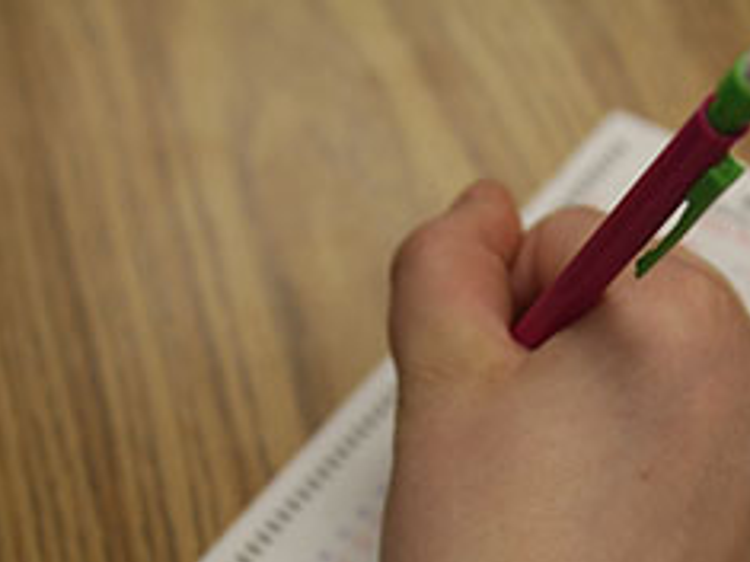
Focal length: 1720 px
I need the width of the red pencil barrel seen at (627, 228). 8 millimetres
